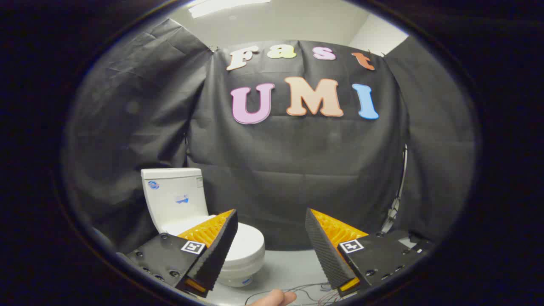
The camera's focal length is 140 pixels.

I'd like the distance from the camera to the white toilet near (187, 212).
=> 0.563 m.
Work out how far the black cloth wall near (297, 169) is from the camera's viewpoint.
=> Close to 0.754 m.
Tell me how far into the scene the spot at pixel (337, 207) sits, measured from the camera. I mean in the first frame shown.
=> Around 0.712 m.
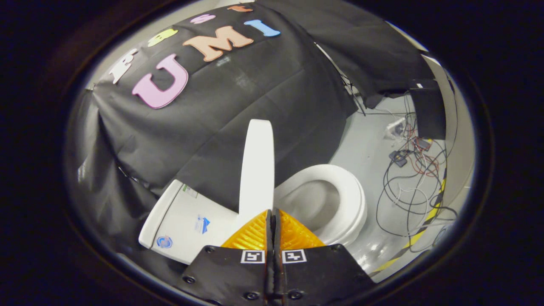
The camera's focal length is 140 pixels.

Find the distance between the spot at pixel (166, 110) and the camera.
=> I'd say 0.489 m.
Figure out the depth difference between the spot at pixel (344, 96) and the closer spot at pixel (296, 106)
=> The gap is 0.164 m.
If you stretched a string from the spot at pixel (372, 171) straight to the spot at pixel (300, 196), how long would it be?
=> That's roughly 0.497 m.
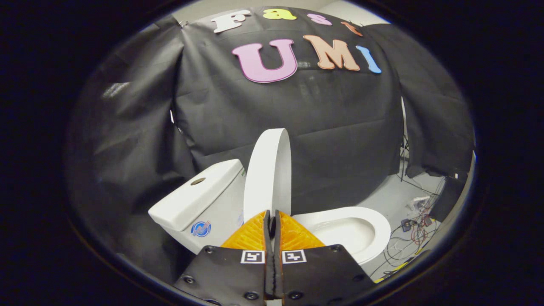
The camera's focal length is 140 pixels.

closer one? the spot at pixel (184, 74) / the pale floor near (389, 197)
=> The spot at pixel (184, 74) is closer to the camera.
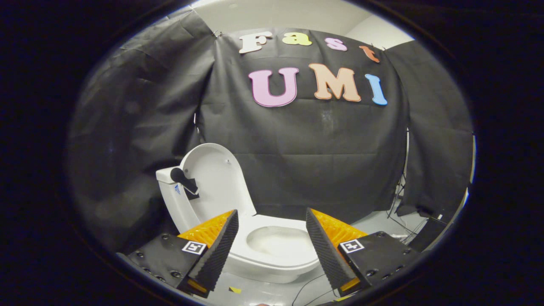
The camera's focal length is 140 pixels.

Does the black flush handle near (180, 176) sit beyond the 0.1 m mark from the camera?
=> yes
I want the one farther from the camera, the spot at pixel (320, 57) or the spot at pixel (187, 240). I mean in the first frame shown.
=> It would be the spot at pixel (320, 57).
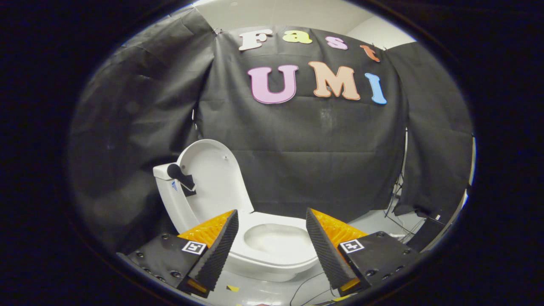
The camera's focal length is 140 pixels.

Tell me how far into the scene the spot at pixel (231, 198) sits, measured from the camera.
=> The camera is 0.610 m from the spot at pixel (231, 198).
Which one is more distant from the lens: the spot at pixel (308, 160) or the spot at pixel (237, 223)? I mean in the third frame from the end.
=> It would be the spot at pixel (308, 160).
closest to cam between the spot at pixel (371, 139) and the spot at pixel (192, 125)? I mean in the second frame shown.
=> The spot at pixel (192, 125), by the look of it.
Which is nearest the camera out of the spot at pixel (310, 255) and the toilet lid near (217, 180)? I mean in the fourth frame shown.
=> Should be the spot at pixel (310, 255).
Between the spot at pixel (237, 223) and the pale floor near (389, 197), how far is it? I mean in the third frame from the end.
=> Approximately 1.088 m.
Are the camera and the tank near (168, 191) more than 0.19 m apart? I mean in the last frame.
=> yes
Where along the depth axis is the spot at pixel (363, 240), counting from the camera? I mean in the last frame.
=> I'd estimate 0.064 m.
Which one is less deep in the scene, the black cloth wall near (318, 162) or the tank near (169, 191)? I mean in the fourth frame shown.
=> The nearer one is the tank.
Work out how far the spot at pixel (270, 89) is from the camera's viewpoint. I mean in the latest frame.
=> Looks like 0.736 m.
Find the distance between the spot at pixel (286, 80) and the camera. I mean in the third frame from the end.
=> Maybe 0.563 m.
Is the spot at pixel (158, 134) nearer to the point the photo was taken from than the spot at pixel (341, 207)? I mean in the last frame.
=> yes
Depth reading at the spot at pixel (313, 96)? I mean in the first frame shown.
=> Its depth is about 0.718 m.
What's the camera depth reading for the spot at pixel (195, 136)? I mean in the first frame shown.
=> That's 0.877 m.
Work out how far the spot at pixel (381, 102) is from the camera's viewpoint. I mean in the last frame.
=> Approximately 0.679 m.
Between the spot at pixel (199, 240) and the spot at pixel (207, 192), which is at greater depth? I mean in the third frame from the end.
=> The spot at pixel (207, 192) is further.
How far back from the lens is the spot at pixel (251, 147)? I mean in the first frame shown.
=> Somewhere near 0.805 m.
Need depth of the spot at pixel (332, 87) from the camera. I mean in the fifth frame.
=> Close to 0.687 m.
